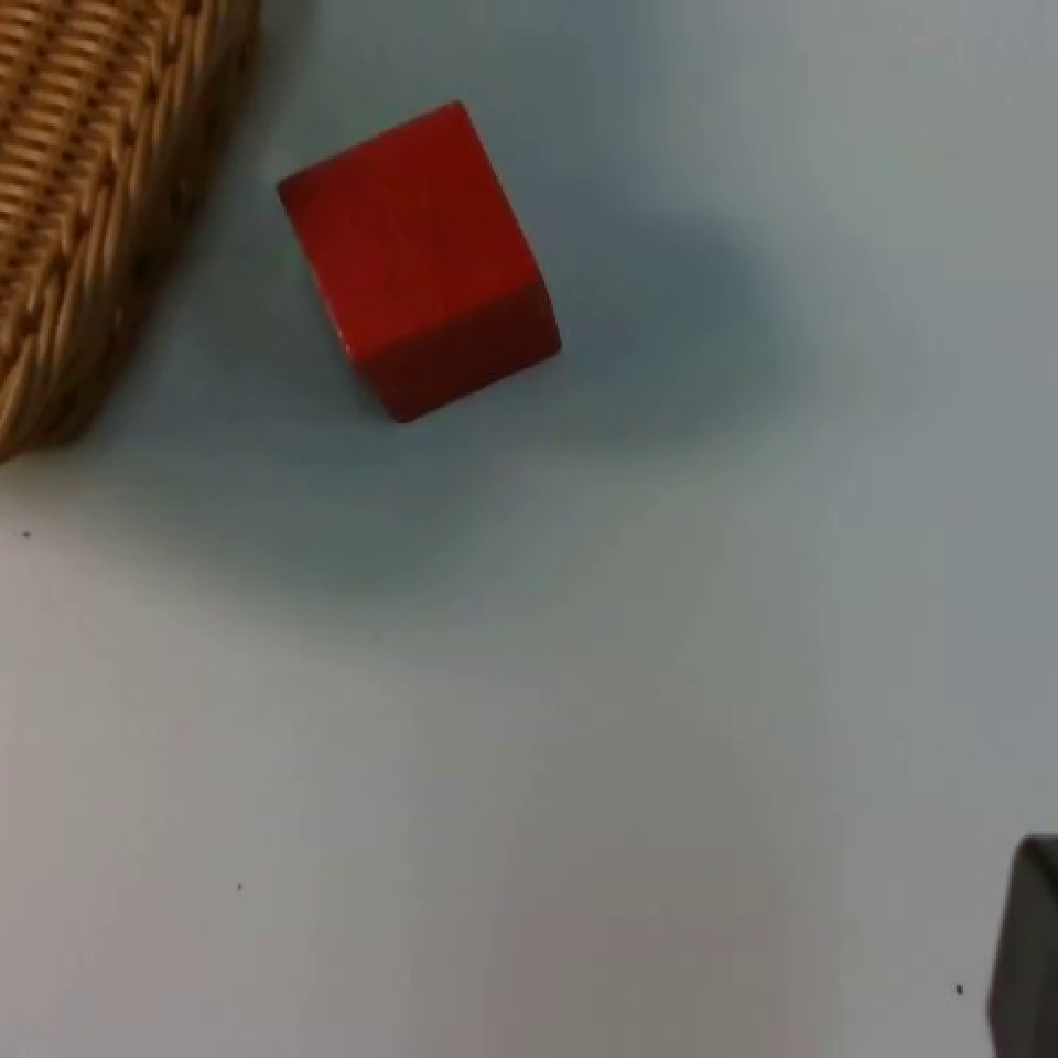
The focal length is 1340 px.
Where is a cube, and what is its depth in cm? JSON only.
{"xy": [413, 254], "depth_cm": 30.7}
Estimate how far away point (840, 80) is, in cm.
35.9
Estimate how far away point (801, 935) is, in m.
0.32
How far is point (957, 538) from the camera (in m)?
0.33
